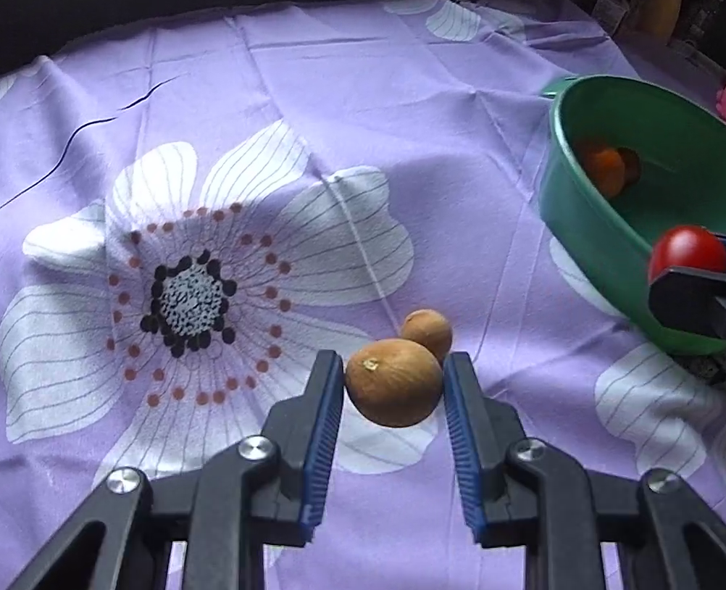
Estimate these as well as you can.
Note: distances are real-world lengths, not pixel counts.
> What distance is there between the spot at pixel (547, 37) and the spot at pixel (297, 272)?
40.6 cm
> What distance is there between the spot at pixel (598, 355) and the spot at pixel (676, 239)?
9.8 cm
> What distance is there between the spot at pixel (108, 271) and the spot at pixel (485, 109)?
28.0 cm
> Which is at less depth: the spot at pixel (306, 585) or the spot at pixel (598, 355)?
the spot at pixel (306, 585)
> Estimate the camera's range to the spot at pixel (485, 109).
31.0 cm
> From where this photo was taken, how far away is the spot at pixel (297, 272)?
22.2 cm
